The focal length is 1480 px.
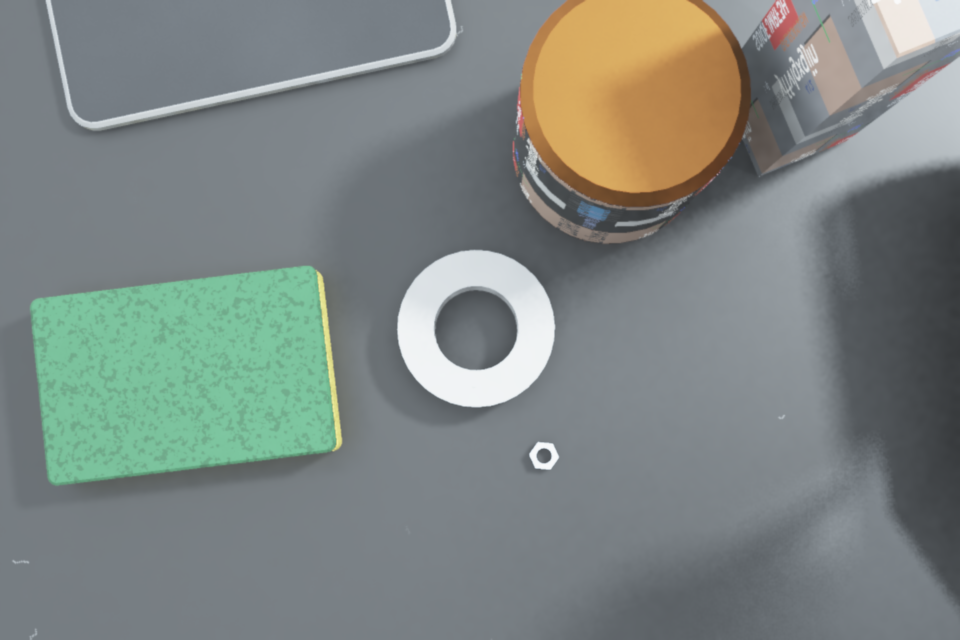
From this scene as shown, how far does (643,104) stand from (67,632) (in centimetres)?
29.9

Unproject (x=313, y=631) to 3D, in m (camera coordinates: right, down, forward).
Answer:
(-0.064, 0.119, 0.567)

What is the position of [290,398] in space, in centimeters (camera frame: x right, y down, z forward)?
(-7.0, 2.9, 54.8)

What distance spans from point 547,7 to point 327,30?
87mm

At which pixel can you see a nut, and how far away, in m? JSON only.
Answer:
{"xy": [550, 462], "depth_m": 0.566}

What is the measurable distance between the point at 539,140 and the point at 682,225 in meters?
0.12

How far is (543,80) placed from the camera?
0.47 meters

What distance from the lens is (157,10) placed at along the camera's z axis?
574mm

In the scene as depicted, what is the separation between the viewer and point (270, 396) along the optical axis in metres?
0.55

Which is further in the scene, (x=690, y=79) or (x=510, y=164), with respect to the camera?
(x=510, y=164)

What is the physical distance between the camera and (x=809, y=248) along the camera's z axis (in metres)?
0.58

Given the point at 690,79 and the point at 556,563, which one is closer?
the point at 690,79

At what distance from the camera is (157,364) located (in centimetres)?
54.9

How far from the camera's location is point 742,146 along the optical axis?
57.9cm

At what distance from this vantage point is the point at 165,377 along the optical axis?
54.9 cm

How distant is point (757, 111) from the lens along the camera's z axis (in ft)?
1.77

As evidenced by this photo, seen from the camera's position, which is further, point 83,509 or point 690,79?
point 83,509

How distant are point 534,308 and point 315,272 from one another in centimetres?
8.3
